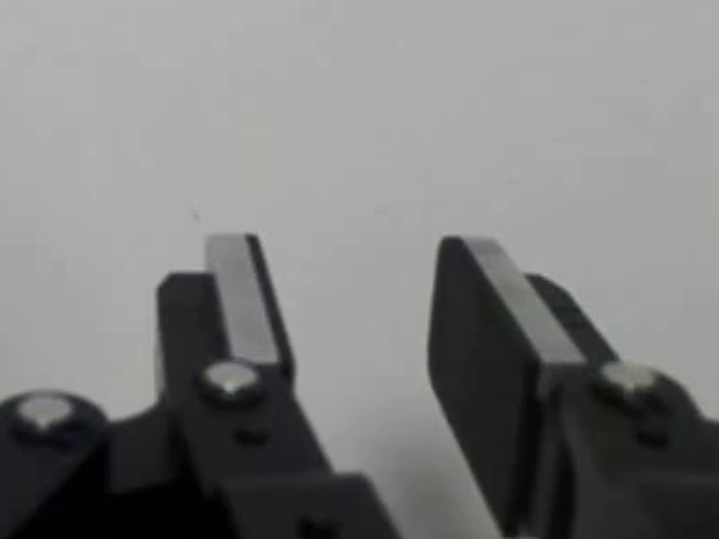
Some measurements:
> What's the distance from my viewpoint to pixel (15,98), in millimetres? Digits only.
256
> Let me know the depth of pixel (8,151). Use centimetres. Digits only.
26.2
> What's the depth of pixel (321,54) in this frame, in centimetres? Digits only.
24.4
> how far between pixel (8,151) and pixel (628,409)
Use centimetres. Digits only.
16.9
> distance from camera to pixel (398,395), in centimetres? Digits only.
28.1
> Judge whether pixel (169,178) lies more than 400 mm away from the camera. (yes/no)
No
